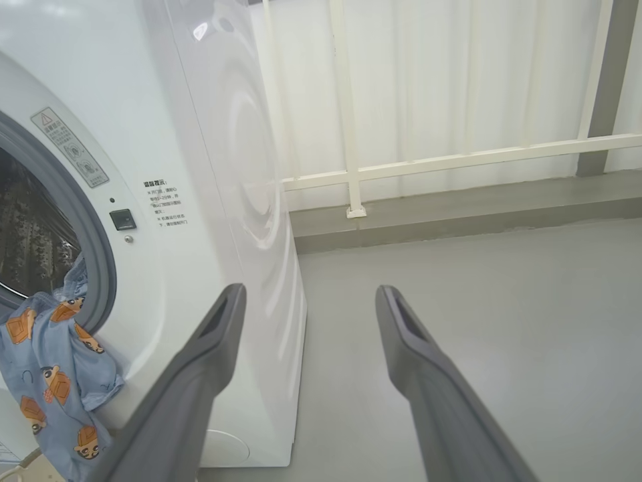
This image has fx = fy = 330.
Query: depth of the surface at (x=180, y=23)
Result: 12.0 in
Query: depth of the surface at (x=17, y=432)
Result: 19.3 in
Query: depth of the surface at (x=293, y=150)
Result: 49.4 in
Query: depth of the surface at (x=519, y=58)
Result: 44.0 in
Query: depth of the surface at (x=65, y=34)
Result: 9.9 in
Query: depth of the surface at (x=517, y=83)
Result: 45.2 in
